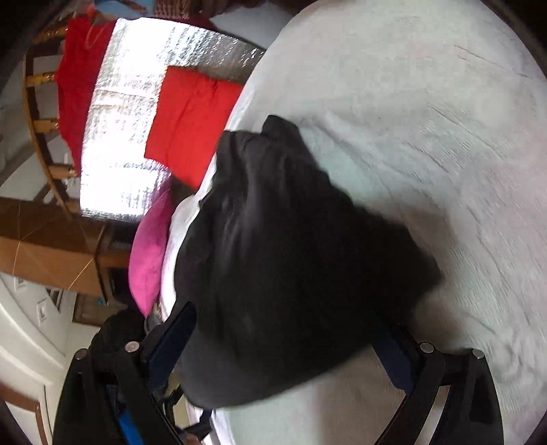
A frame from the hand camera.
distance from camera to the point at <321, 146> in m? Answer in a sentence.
It's 0.162 m away.
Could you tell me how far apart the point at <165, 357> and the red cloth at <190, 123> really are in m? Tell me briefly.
Somewhere around 0.695 m.
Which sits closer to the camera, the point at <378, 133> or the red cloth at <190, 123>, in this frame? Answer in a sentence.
The point at <378, 133> is nearer.
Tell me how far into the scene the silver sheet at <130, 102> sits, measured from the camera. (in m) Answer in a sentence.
I'd say 0.537 m.
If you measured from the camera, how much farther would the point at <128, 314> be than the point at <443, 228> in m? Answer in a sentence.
The gap is 0.634 m.
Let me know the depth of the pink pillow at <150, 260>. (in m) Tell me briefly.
Close to 0.549 m.
